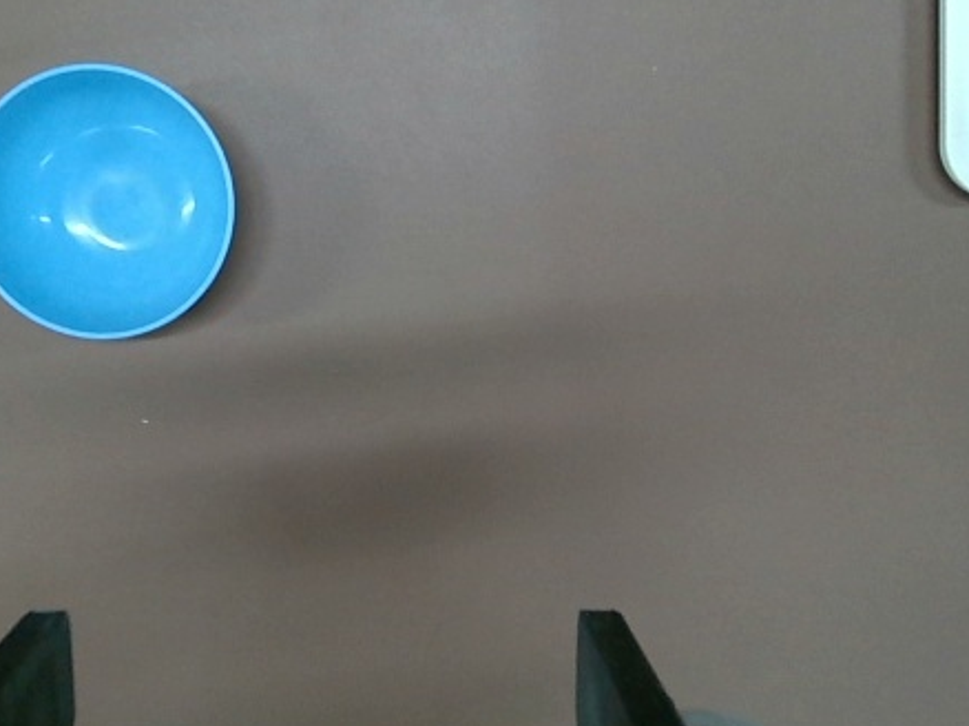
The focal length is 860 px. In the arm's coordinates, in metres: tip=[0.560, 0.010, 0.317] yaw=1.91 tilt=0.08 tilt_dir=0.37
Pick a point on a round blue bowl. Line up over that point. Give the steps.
Round blue bowl: at (96, 175)
Spot straight below the gripper: (362, 320)
Gap right in the image ≈ -0.139 m
Gap up in the image ≈ 0.084 m
Image right, in the arm's axes = (cos(yaw), sin(yaw)) = (cos(1.91), sin(1.91)) = (-0.333, 0.943)
Image up, in the arm's axes = (-sin(yaw), cos(yaw)) = (-0.943, -0.333)
Move = gap right × image right + gap up × image up = -0.139 × (-0.333, 0.943) + 0.084 × (-0.943, -0.333) = (-0.033, -0.159) m
Target = tip + move = (0.560, 0.010) + (-0.033, -0.159) = (0.527, -0.149) m
Distance to move = √((-0.033)² + (-0.159)²) = 0.162 m
Already lined up (within 0.02 m)? 0.162 ≥ 0.02, so no
